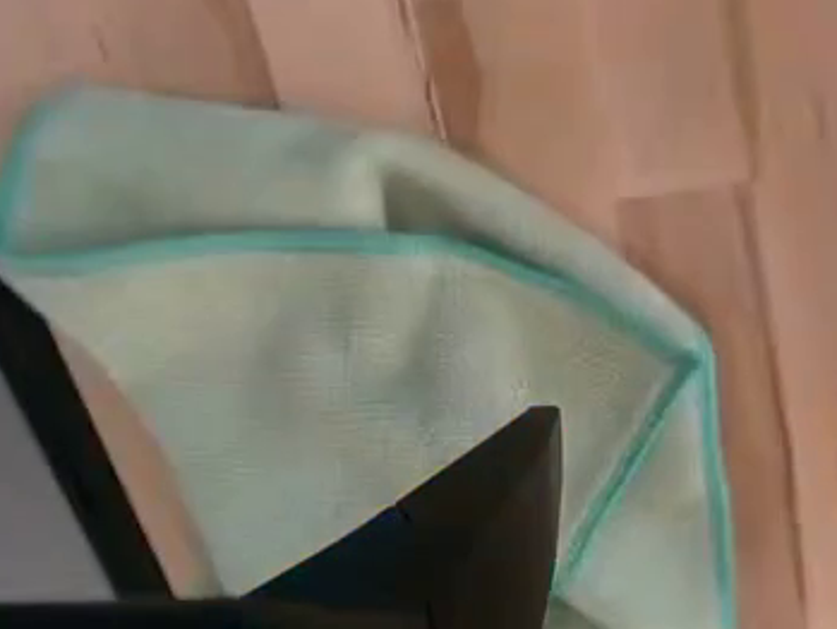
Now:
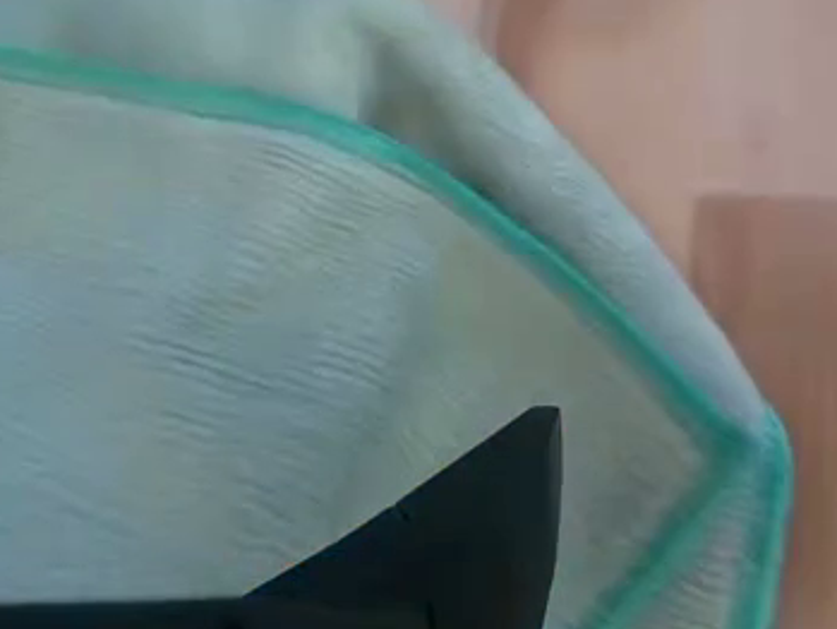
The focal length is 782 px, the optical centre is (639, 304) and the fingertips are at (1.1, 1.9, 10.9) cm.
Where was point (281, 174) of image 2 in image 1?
[365, 275]
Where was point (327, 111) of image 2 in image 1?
[367, 226]
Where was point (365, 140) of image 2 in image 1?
[411, 241]
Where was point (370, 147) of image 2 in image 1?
[416, 242]
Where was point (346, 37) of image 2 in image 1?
[371, 175]
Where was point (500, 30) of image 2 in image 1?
[447, 116]
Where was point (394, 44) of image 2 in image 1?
[401, 170]
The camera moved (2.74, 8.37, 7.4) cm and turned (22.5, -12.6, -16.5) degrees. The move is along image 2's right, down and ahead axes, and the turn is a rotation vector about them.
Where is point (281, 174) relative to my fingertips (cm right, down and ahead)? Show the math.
In image 1: (365, 275)
Lens distortion: small
With the camera's turn undone = (365, 275) rotated by (-22.5, 12.6, 16.5) degrees = (513, 530)
Shift in y = 530 - 174 = 356 px
Pixels from centre = 530 - 304 = 226 px
Depth = (focal length * move down - pixels from centre * move ahead) / shift = (782 * 8.37 - 226 * 7.4) / 356 = (6545.34 - 1672.4) / 356 = 4872.94 / 356 = 13.7 cm
Right of the camera = (x - centre x) * depth / focal length = (281 - 639) * 13.7 / 782 = -6.3 cm
Down from the camera = (y - centre y) * depth / focal length = (174 - 304) * 13.7 / 782 = -2.3 cm
Offset = (right, down, depth) - fingertips = (-6.3, -2.3, 13.7) - (1.1, 1.9, 10.9) = (-7.4, -4.2, 2.8) cm
Between the fingers? no
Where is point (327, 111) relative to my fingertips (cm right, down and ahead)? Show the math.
In image 1: (367, 226)
Lens distortion: small
With the camera's turn undone = (367, 226) rotated by (-22.5, 12.6, 16.5) degrees = (533, 484)
Shift in y = 484 - 111 = 373 px
Pixels from centre = 484 - 304 = 180 px
Depth = (focal length * move down - pixels from centre * move ahead) / shift = (782 * 8.37 - 180 * 7.4) / 373 = (6545.34 - 1332) / 373 = 5213.34 / 373 = 14.0 cm
Right of the camera = (x - centre x) * depth / focal length = (327 - 639) * 14.0 / 782 = -5.6 cm
Down from the camera = (y - centre y) * depth / focal length = (111 - 304) * 14.0 / 782 = -3.5 cm
Offset = (right, down, depth) - fingertips = (-5.6, -3.5, 14.0) - (1.1, 1.9, 10.9) = (-6.7, -5.4, 3.1) cm
Between the fingers? no
